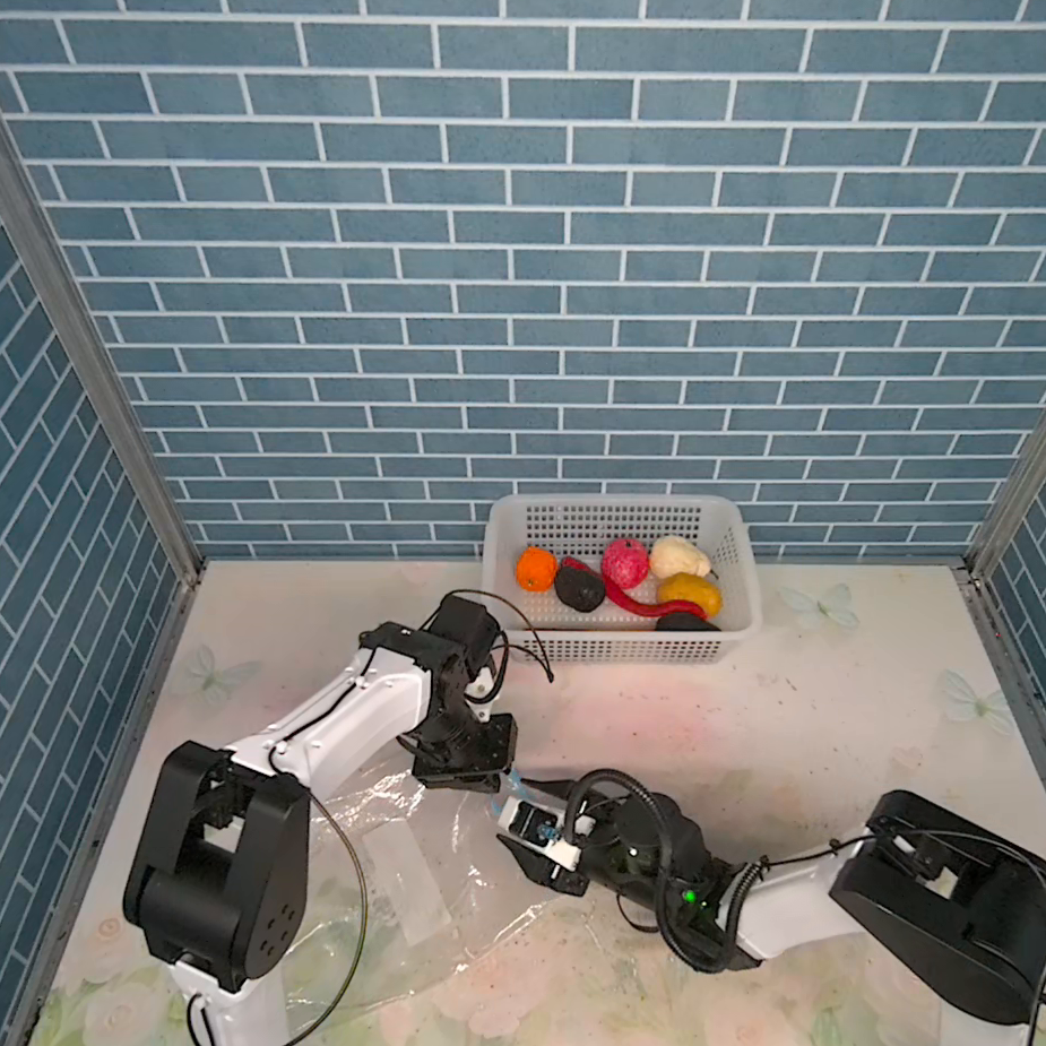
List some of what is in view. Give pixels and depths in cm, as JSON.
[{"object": "pink toy fruit", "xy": [625, 561], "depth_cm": 115.6}, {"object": "white plastic mesh basket", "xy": [535, 625], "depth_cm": 116.3}, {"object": "orange toy fruit", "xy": [535, 569], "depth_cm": 116.1}, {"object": "red toy chili pepper", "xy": [670, 607], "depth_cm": 110.7}, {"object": "dark brown toy food", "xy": [580, 588], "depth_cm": 113.6}, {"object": "cream toy food", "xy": [671, 555], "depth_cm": 116.3}]
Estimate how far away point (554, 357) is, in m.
1.018
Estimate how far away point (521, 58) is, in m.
0.772
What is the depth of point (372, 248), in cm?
90.9
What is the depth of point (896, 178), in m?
0.856
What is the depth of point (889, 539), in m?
1.252
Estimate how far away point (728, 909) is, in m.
0.676
